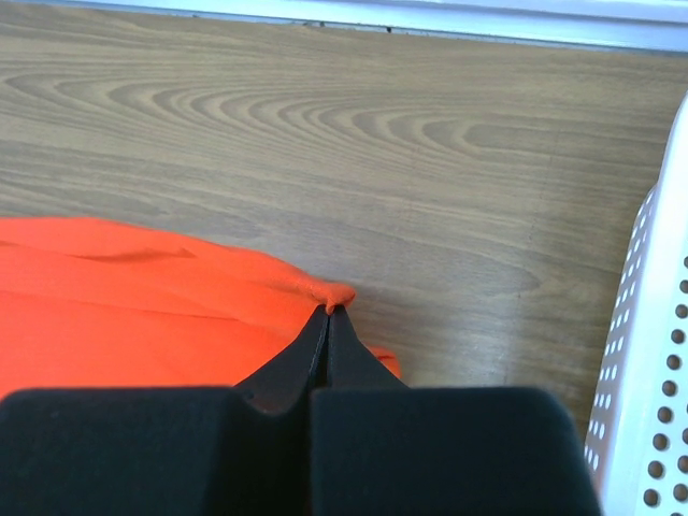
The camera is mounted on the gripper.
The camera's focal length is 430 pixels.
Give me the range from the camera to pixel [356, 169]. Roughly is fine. 24 centimeters
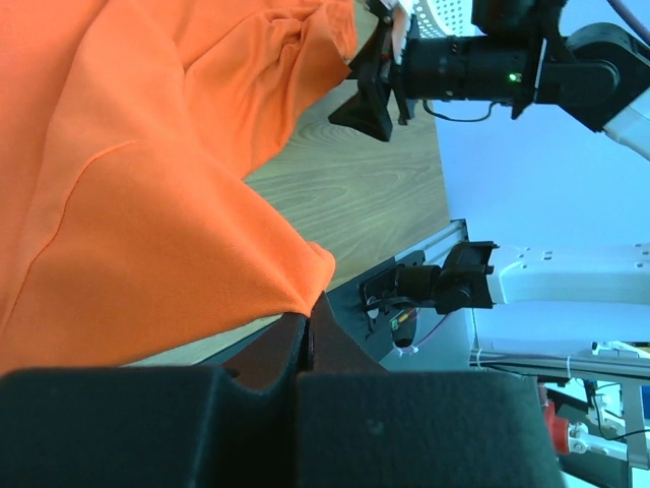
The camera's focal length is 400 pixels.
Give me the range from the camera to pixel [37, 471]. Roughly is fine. 3 centimeters
